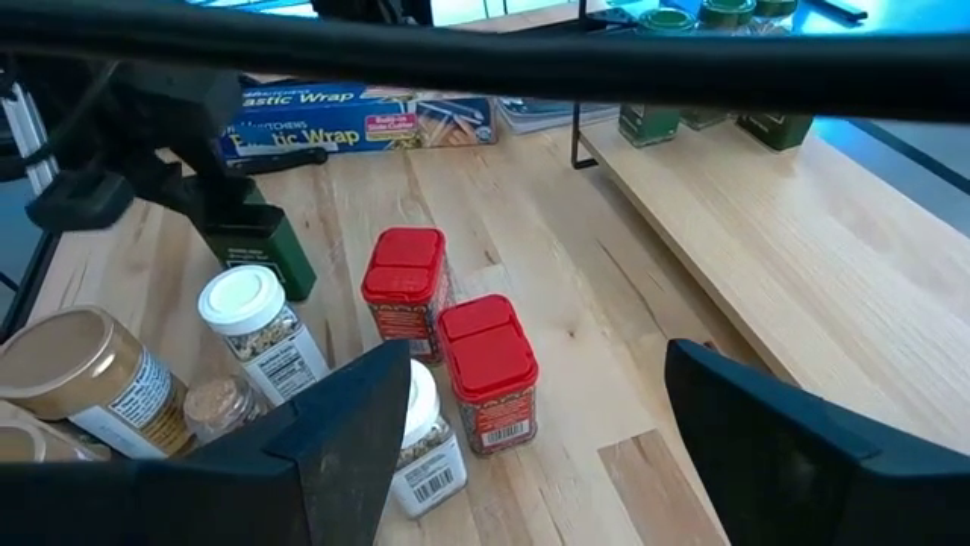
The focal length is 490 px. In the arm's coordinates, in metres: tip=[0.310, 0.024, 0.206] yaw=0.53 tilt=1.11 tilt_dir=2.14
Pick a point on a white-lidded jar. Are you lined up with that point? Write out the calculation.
White-lidded jar: pixel (247, 313)
Spot straight below the gripper: below the picture
Error right in the picture ≈ -0.156 m
Error up in the picture ≈ 0.109 m
Picture right, in the arm's axes = (cos(yaw), sin(yaw)) = (cos(0.53), sin(0.53)) = (0.863, 0.506)
Picture up, in the arm's axes = (-sin(yaw), cos(yaw)) = (-0.506, 0.863)
Move = error right × picture right + error up × picture up = -0.156 × (0.863, 0.506) + 0.109 × (-0.506, 0.863) = (-0.190, 0.015) m
Target = tip + move = (0.310, 0.024) + (-0.190, 0.015) = (0.120, 0.039) m
Distance to move = √((-0.190)² + 0.015²) = 0.191 m
Lined up (within 0.02 m)? 0.191 ≥ 0.02, so no
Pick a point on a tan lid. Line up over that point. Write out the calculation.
Tan lid: pixel (71, 355)
Spot straight below the gripper: below the picture
Error right in the picture ≈ -0.239 m
Error up in the picture ≈ 0.080 m
Picture right, in the arm's axes = (cos(yaw), sin(yaw)) = (cos(0.53), sin(0.53)) = (0.863, 0.506)
Picture up, in the arm's axes = (-sin(yaw), cos(yaw)) = (-0.506, 0.863)
Move = error right × picture right + error up × picture up = -0.239 × (0.863, 0.506) + 0.080 × (-0.506, 0.863) = (-0.247, -0.052) m
Target = tip + move = (0.310, 0.024) + (-0.247, -0.052) = (0.063, -0.028) m
Distance to move = √((-0.247)² + (-0.052)²) = 0.252 m
Lined up to begin with (within 0.02 m)? 0.252 ≥ 0.02, so no
